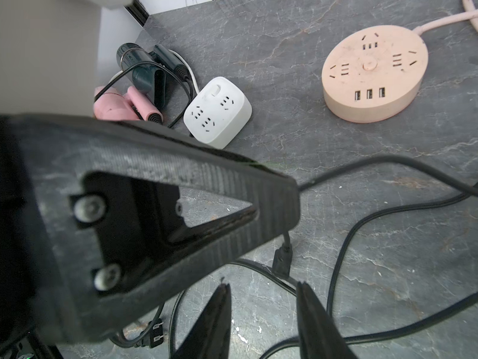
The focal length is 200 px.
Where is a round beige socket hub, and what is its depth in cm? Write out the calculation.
Location: (375, 65)
Edges: (369, 27), (382, 119)
Apparent size = √((382 - 369)² + (119 - 27)²) = 93 px
True size ≈ 11.2 cm
Depth = focal length · true size / apparent size = 200 · 11.2 / 93 = 24.1 cm
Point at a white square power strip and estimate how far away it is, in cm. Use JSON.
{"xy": [218, 112], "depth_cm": 30.4}
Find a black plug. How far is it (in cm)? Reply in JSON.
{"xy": [152, 339], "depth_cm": 25.0}
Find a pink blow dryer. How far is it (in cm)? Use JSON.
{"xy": [112, 106], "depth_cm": 37.9}
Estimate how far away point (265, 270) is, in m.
0.231
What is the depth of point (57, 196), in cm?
5.4
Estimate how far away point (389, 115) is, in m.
0.227
